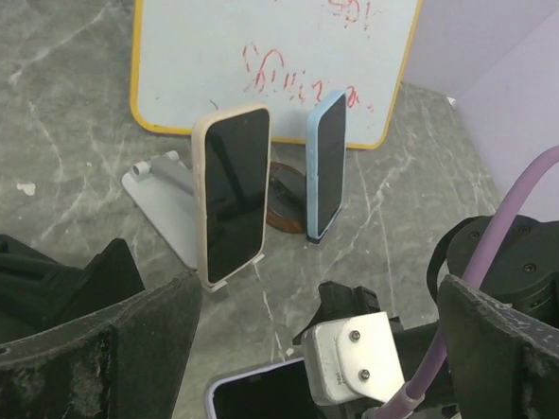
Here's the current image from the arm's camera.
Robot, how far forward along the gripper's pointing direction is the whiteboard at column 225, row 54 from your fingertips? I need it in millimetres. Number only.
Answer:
308
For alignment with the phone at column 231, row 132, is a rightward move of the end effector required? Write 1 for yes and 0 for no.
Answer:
0
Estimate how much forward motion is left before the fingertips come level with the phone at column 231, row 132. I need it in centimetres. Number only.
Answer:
16.0
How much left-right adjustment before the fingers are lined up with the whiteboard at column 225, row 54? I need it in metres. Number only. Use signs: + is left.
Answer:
0.106
